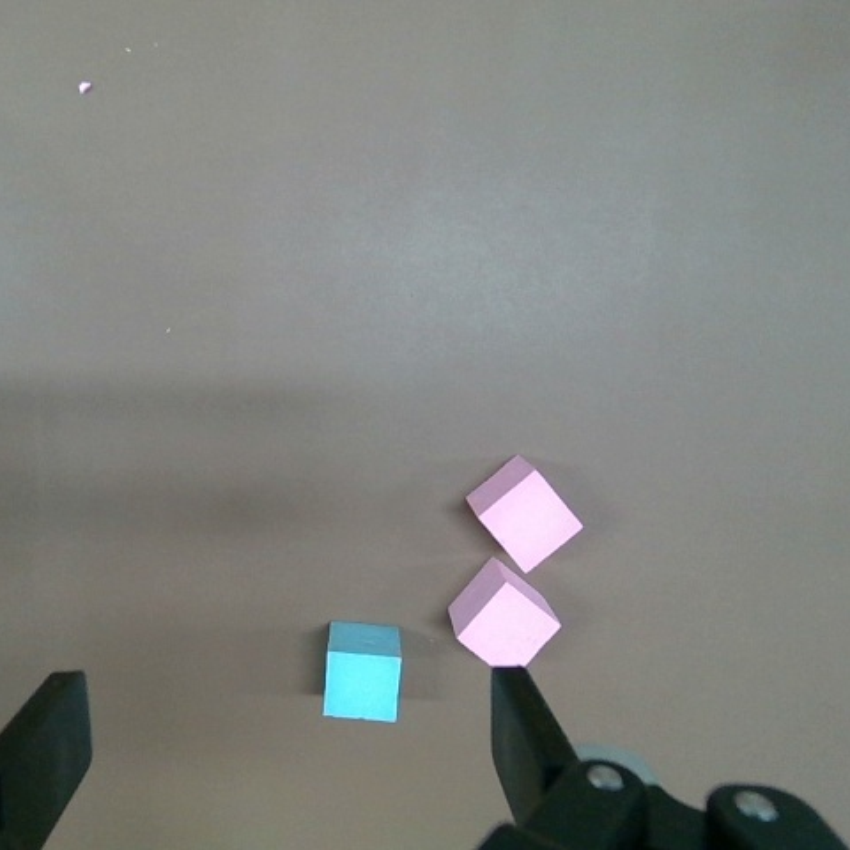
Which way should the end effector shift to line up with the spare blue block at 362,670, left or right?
Right.
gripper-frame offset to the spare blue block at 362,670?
Right: 3.5 cm; down: 18.5 cm; forward: 38.1 cm.
